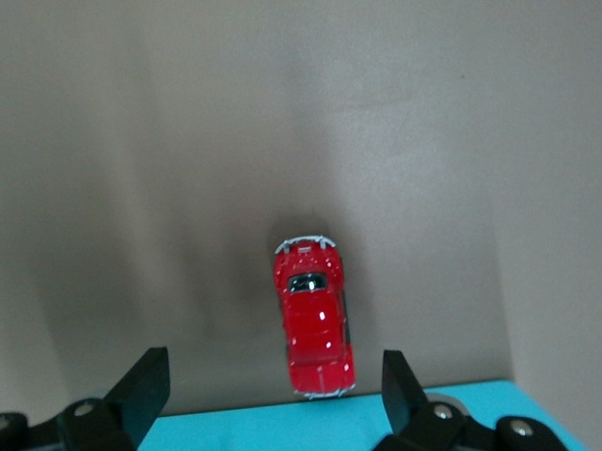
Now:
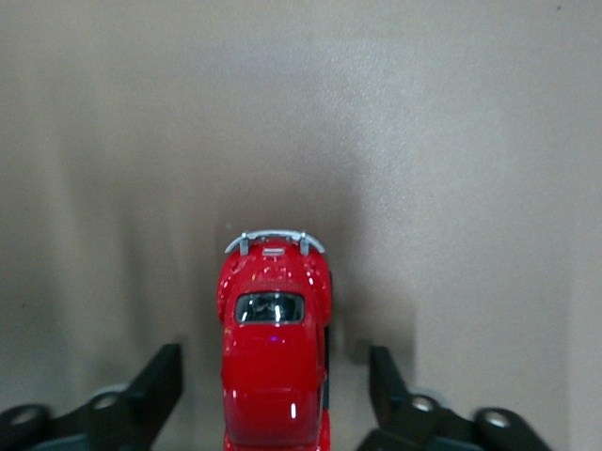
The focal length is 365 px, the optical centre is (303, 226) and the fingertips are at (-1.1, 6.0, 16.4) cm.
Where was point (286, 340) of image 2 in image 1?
[319, 298]
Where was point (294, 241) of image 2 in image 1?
[316, 241]
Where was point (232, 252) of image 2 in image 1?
[279, 252]
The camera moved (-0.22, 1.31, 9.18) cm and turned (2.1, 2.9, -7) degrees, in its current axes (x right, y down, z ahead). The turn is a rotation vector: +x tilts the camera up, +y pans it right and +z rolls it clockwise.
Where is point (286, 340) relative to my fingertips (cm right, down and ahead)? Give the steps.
In image 1: (319, 298)
Lens distortion: small
Corrected for the turn = (319, 298) rotated by (-2.1, -2.9, 7) degrees = (291, 312)
Shift in y = 312 − 340 = -28 px
Pixels from centre = 312 − 226 = 86 px
Depth = (focal length × move down − pixels from centre × move ahead) / shift = (365 × 1.31 − 86 × 9.18) / (-28) = (478.15 − 789.48) / (-28) = -311.33 / (-28) = 11.1 cm
Right of the camera = (x − centre x) × depth / focal length = (286 − 303) × 11.1 / 365 = -0.5 cm
Down from the camera = (y − centre y) × depth / focal length = (340 − 226) × 11.1 / 365 = 3.5 cm
Offset = (right, down, depth) − fingertips = (-0.5, 3.5, 11.1) − (-1.1, 6.0, 16.4) = (0.6, -2.5, -5.3) cm
Would the fingertips close on that exact spot? no
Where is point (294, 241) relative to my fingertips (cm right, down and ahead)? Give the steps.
In image 1: (316, 241)
Lens distortion: small
Corrected for the turn = (316, 241) rotated by (-2.1, -2.9, 7) degrees = (295, 255)
Shift in y = 255 − 241 = 14 px
Pixels from centre = 255 − 226 = 29 px
Depth = (focal length × move down − pixels from centre × move ahead) / shift = (365 × 1.31 − 29 × 9.18) / 14 = (478.15 − 266.22) / 14 = 211.93 / 14 = 15.1 cm
Right of the camera = (x − centre x) × depth / focal length = (294 − 303) × 15.1 / 365 = -0.4 cm
Down from the camera = (y − centre y) × depth / focal length = (241 − 226) × 15.1 / 365 = 0.6 cm
Offset = (right, down, depth) − fingertips = (-0.4, 0.6, 15.1) − (-1.1, 6.0, 16.4) = (0.7, -5.4, -1.3) cm
Would the fingertips close on that exact spot? no
